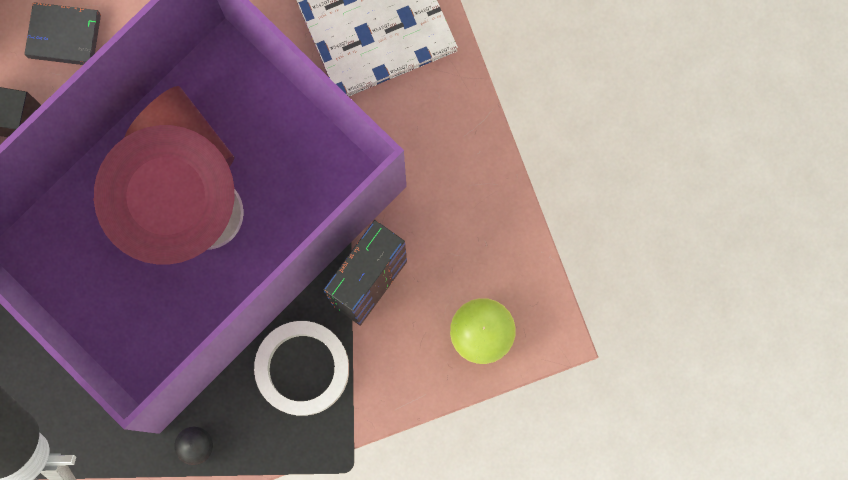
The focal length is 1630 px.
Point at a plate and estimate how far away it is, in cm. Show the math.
Location: (164, 194)
Edge pixels: (94, 194), (233, 194)
Apparent size = 233 - 94 = 139 px
Actual size ≈ 15.2 cm
Depth = focal length × actual size / apparent size = 1630 × 15.2 / 139 = 178.2 cm
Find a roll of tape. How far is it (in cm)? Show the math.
Location: (271, 348)
Edge pixels: (254, 368), (348, 368)
Apparent size = 348 - 254 = 94 px
Actual size ≈ 10.6 cm
Depth = focal length × actual size / apparent size = 1630 × 10.6 / 94 = 183.8 cm
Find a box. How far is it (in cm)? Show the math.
Location: (62, 33)
Edge pixels: (28, 29), (96, 38)
Apparent size = √((96 - 28)² + (38 - 29)²) = 69 px
Actual size ≈ 8.1 cm
Depth = focal length × actual size / apparent size = 1630 × 8.1 / 69 = 191.3 cm
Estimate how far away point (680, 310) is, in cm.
261.4
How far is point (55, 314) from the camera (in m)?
1.873
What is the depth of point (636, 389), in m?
2.596
